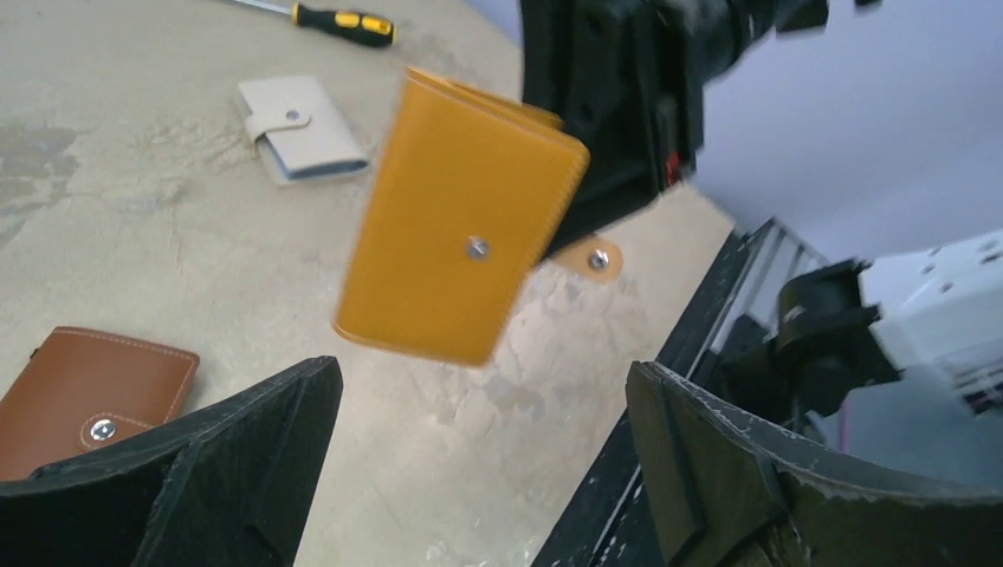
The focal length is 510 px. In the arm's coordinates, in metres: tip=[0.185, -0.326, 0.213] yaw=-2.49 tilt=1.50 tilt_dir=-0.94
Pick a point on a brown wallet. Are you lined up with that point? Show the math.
Brown wallet: pixel (89, 396)
Going straight down, the gripper lands at: (377, 525)
Offset right in the picture ≈ -0.160 m
Offset up in the picture ≈ 0.043 m
Picture right, in the arm's axes = (cos(yaw), sin(yaw)) = (cos(-2.49), sin(-2.49)) = (-0.795, -0.606)
Picture up, in the arm's axes = (-sin(yaw), cos(yaw)) = (0.606, -0.795)
Move = offset right × picture right + offset up × picture up = -0.160 × (-0.795, -0.606) + 0.043 × (0.606, -0.795) = (0.153, 0.063) m
Goal = tip + move = (0.185, -0.326) + (0.153, 0.063) = (0.338, -0.263) m
Distance to move = √(0.153² + 0.063²) = 0.165 m
Lined up (within 0.02 m)? 0.165 ≥ 0.02, so no
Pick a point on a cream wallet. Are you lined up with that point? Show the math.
Cream wallet: pixel (296, 124)
Going straight down, the gripper lands at: (377, 525)
Offset right in the picture ≈ -0.117 m
Offset up in the picture ≈ 0.283 m
Picture right, in the arm's axes = (cos(yaw), sin(yaw)) = (cos(-2.49), sin(-2.49)) = (-0.795, -0.606)
Picture up, in the arm's axes = (-sin(yaw), cos(yaw)) = (0.606, -0.795)
Move = offset right × picture right + offset up × picture up = -0.117 × (-0.795, -0.606) + 0.283 × (0.606, -0.795) = (0.265, -0.154) m
Goal = tip + move = (0.185, -0.326) + (0.265, -0.154) = (0.450, -0.480) m
Distance to move = √(0.265² + (-0.154)²) = 0.306 m
Lined up (within 0.02 m)? 0.306 ≥ 0.02, so no
